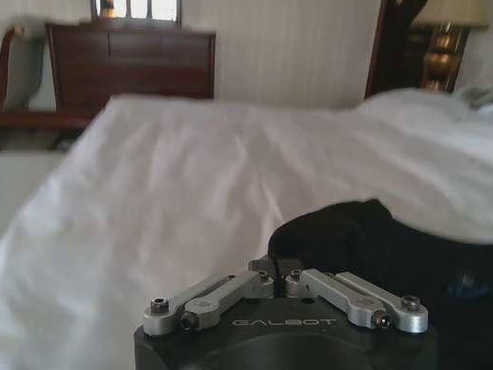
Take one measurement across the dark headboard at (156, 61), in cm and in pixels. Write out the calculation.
True span ~ 112.2 cm
Edges: (52, 67), (213, 59)
Span in the image = sqrt((213 - 52)**2 + (67 - 59)**2) = 161 px
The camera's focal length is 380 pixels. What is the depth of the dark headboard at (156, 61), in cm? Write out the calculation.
Depth = focal length * true span / span in the image = 380 * 112.2 / 161 = 264.8 cm
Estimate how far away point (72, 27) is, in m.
2.516
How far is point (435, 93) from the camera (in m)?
1.633
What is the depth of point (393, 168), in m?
0.875
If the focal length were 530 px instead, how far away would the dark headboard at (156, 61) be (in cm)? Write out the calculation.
Depth = focal length * true span / span in the image = 530 * 112.2 / 161 = 369.4 cm
